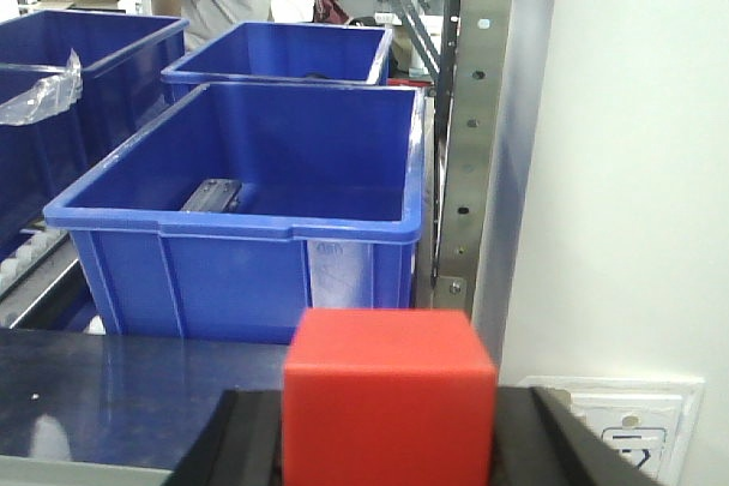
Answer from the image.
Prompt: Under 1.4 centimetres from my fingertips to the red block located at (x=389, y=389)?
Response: No

